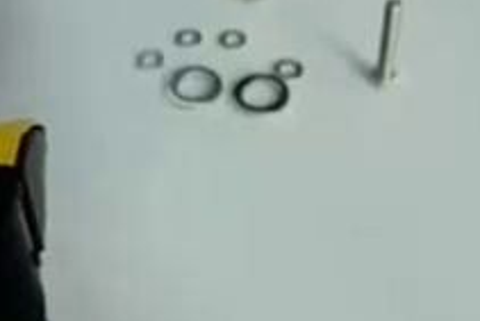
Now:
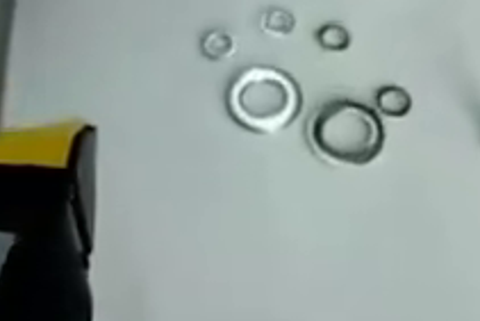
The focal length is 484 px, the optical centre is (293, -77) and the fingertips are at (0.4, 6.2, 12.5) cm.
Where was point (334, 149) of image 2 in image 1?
[252, 105]
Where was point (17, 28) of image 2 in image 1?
out of view
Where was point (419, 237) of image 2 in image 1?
[333, 149]
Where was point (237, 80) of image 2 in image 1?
[170, 79]
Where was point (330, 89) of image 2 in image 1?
[240, 71]
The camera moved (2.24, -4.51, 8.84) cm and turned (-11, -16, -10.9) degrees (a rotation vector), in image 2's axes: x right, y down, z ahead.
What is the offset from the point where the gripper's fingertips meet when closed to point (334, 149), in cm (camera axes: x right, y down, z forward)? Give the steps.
Match in image 1: (252, 105)
Lens distortion: significant, but it mostly cancels in the depth
Without the rotation = (252, 105) rotated by (11, 16, 10.9) degrees = (363, 8)
Parallax in y = 8 - 149 = -141 px
Pixels from centre = 8 - (-77) = 85 px
Depth = (focal length * move down - pixels from centre * move ahead) / parallax = (484 * (-4.51) - 85 * 8.84) / (-141) = (-2182.84 - 751.4) / (-141) = -2934.24 / (-141) = 20.8 cm
Right of the camera: about 1.9 cm
Down from the camera: about 10.5 cm
Offset = (right, down, depth) - fingertips = (1.9, 10.5, 20.8) - (0.4, 6.2, 12.5) = (1.5, 4.3, 8.3) cm
Between the fingers? no
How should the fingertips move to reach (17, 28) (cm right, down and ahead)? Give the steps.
Match in image 1: out of view, so can't triangulate
Depth by eye: about 24.9 cm
Right of the camera: about -16.4 cm
Down from the camera: about 6.2 cm
Offset = (right, down, depth) - fingertips = (-16.4, 6.2, 24.9) - (0.4, 6.2, 12.5) = (-16.8, 0.0, 12.4) cm
Between the fingers? no
